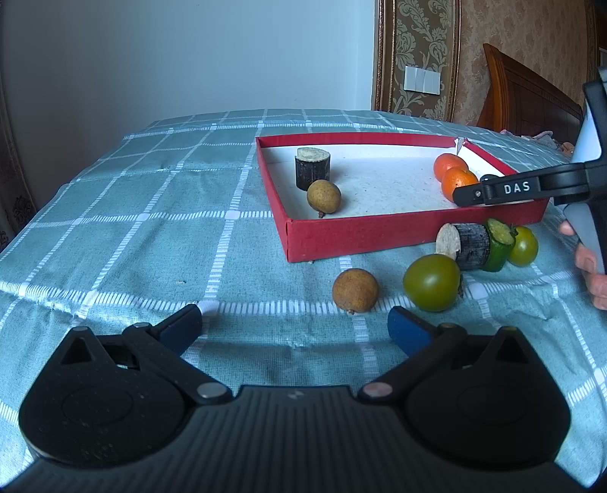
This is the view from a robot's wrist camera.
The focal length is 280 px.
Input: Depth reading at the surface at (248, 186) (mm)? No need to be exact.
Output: 290
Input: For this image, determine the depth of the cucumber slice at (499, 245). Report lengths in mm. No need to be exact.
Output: 171
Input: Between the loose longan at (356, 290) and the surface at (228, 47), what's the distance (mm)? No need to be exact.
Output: 820
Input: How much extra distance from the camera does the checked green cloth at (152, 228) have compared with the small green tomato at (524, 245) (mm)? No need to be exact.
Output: 53
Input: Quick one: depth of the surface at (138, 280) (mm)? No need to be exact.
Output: 175
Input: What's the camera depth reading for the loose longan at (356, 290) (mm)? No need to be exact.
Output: 148
